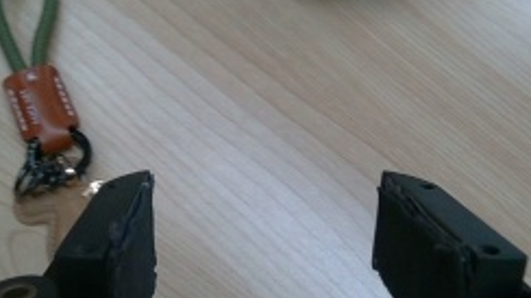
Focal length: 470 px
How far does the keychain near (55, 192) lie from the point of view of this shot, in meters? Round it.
0.20 m
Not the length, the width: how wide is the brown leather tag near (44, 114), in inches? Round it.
1 in
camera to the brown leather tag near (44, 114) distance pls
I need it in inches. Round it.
8 in
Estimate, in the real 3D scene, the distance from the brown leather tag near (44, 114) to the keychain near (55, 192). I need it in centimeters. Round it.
4 cm
